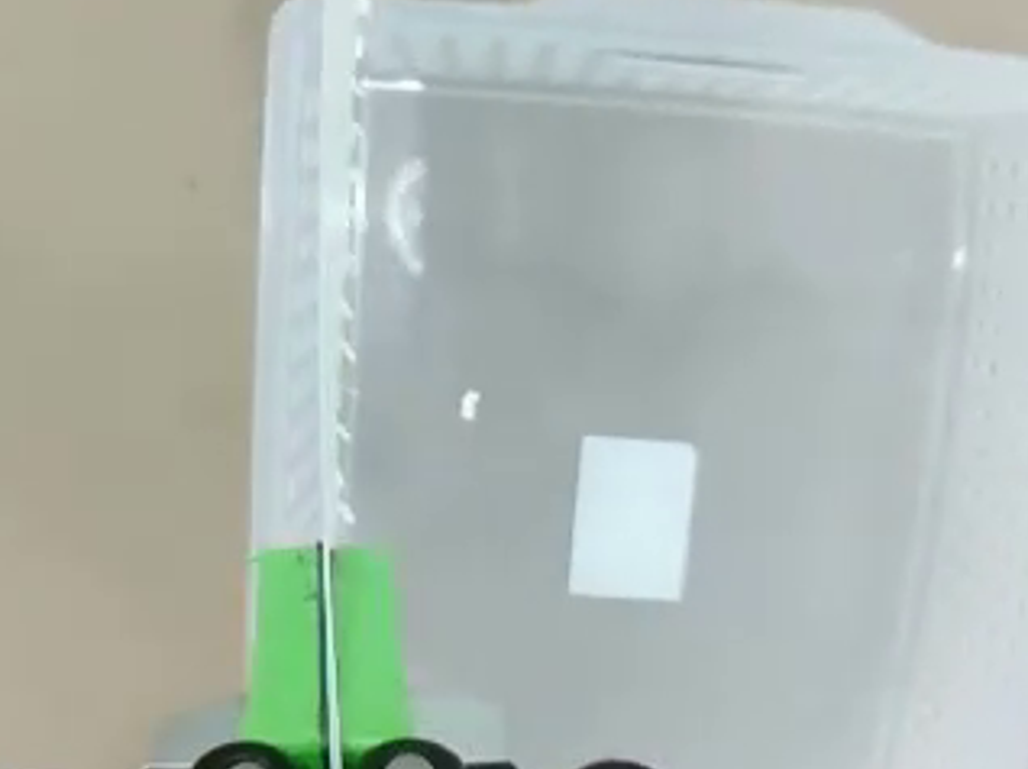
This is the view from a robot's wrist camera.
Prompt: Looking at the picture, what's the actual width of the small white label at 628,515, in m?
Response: About 0.04 m

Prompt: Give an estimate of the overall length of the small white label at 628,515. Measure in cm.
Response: About 5 cm

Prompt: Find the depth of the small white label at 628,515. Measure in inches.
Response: About 14 in

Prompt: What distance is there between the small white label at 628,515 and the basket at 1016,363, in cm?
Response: About 12 cm

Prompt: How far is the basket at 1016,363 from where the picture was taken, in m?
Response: About 0.30 m

